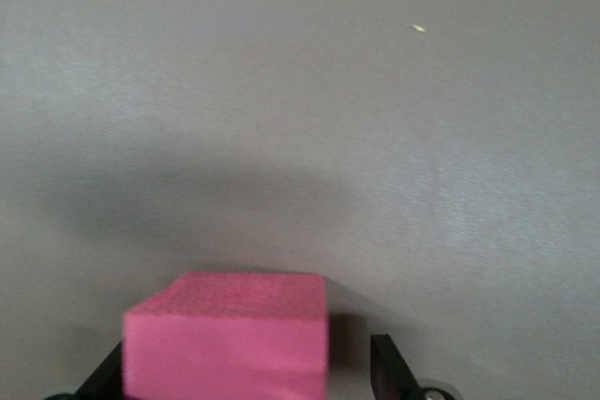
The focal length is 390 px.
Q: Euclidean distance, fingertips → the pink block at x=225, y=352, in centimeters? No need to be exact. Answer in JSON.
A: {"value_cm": 6}
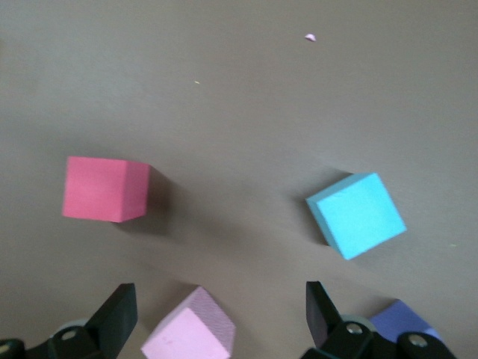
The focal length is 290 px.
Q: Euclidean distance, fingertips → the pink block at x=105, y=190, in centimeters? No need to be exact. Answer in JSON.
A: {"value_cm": 17}
